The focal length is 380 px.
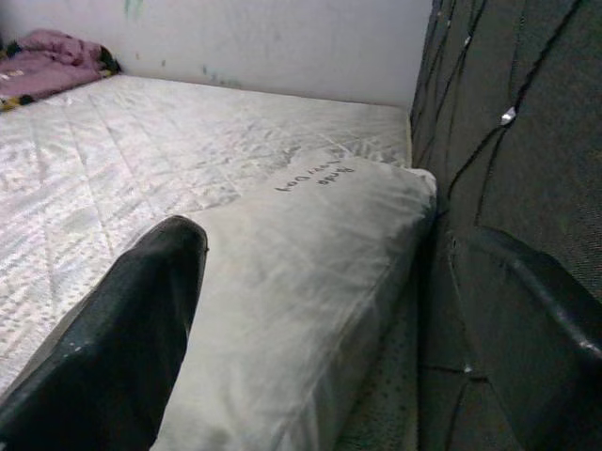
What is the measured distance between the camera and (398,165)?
40.34 inches

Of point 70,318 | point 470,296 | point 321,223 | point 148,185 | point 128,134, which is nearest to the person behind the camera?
point 70,318

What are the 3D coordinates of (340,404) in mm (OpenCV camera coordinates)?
(35, 164, 341)

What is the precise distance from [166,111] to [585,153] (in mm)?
1283

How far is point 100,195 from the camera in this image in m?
0.826

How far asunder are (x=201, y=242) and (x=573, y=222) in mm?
199

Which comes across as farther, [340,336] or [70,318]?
[340,336]

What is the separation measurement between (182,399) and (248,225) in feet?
0.731

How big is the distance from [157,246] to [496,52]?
1.475ft

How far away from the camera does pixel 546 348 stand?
66 millimetres

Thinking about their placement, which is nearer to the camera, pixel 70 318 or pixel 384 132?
pixel 70 318

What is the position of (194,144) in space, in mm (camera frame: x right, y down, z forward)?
(-300, -216, 1076)

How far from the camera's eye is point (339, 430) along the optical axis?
0.341 m

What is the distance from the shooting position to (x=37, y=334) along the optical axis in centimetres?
52.5

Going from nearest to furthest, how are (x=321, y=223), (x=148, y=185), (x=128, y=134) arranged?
(x=321, y=223) < (x=148, y=185) < (x=128, y=134)

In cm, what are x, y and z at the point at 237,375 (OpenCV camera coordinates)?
(-5.3, 12.8, 31.8)

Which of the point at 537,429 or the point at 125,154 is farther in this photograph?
the point at 125,154

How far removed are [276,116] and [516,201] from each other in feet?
3.579

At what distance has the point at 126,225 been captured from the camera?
74.0cm

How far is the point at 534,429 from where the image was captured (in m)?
0.069

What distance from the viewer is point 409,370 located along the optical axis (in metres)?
0.500

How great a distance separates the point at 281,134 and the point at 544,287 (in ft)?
3.702

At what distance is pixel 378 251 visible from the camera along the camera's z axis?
0.483 meters
